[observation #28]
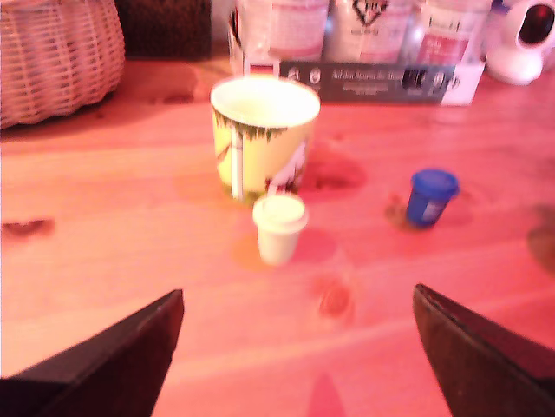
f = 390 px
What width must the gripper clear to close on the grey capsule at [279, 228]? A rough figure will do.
3 centimetres

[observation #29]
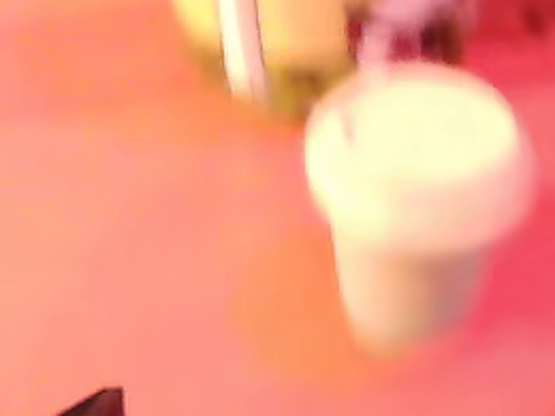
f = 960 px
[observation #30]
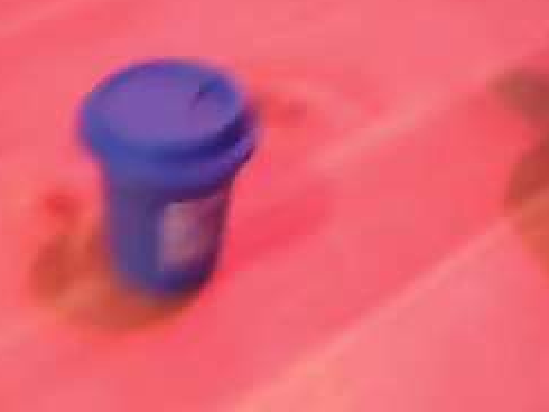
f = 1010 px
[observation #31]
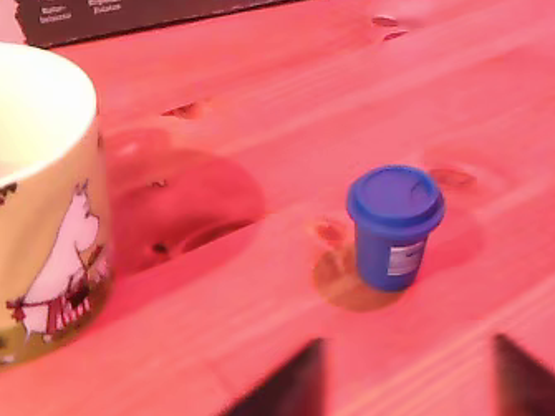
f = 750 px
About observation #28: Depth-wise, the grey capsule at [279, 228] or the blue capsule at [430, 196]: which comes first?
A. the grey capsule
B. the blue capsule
A. the grey capsule

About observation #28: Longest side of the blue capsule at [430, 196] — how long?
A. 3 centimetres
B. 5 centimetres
B. 5 centimetres

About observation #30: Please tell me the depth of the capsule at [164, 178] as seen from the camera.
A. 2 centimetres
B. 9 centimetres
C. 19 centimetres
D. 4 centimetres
C. 19 centimetres

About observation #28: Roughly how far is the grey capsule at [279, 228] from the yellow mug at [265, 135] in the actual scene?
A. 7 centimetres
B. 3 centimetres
A. 7 centimetres

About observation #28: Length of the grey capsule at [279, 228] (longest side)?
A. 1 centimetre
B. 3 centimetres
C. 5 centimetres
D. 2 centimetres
C. 5 centimetres

